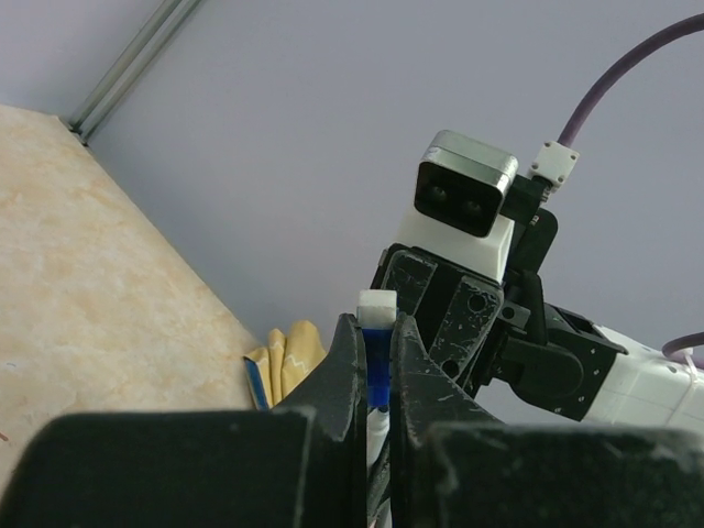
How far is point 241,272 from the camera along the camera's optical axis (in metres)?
0.75

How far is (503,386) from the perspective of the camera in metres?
0.68

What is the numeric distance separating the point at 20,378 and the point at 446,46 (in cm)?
60.4

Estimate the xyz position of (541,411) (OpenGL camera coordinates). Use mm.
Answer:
(272, -212, -665)

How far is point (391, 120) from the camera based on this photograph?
0.67m

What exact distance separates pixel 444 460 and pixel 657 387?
34.3 cm

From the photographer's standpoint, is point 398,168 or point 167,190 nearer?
point 398,168

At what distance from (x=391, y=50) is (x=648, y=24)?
0.33 metres

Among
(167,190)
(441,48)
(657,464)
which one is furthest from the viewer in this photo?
(167,190)

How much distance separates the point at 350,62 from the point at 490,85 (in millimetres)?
199

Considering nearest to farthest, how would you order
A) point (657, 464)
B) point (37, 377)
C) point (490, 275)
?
point (657, 464), point (490, 275), point (37, 377)

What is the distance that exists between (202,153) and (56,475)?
76.6cm

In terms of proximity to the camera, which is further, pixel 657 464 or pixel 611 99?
pixel 611 99

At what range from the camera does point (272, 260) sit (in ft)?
2.42

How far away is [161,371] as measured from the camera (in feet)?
1.62

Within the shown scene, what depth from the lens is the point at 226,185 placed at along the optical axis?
2.437 ft

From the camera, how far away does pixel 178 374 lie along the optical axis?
0.51m

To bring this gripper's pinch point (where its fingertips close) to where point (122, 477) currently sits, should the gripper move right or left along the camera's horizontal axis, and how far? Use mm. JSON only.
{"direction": "left", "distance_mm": 25}

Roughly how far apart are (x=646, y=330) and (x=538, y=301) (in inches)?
16.58

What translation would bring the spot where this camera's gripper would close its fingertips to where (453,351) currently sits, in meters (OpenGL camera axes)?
(0.038, -0.021, -0.067)

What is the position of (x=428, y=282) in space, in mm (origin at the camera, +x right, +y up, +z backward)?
(36, -9, -223)

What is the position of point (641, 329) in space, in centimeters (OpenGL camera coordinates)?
(39.0, -8.8, -61.3)

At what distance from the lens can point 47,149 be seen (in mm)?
631

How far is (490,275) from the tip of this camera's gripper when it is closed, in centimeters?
10.8

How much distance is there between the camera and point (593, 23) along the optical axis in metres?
0.59

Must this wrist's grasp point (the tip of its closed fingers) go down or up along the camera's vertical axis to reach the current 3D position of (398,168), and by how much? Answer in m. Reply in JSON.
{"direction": "up", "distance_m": 0.155}

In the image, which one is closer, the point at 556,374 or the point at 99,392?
the point at 556,374
